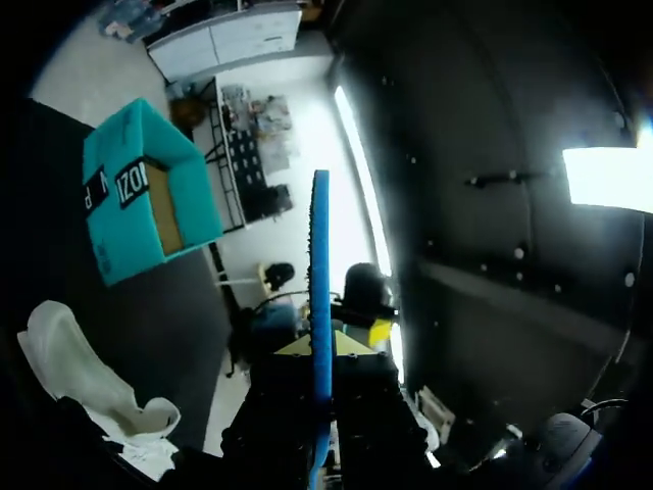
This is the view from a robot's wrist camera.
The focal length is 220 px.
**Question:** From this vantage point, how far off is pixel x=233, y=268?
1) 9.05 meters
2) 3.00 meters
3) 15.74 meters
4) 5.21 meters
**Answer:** 2

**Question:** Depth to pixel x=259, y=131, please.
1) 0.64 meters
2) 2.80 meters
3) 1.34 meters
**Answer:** 2

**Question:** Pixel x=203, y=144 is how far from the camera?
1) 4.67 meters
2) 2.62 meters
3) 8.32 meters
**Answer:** 2

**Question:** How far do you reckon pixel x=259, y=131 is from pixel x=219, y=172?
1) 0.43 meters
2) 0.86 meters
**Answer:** 2

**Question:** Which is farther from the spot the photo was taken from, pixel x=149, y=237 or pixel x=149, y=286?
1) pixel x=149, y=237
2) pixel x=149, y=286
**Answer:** 2

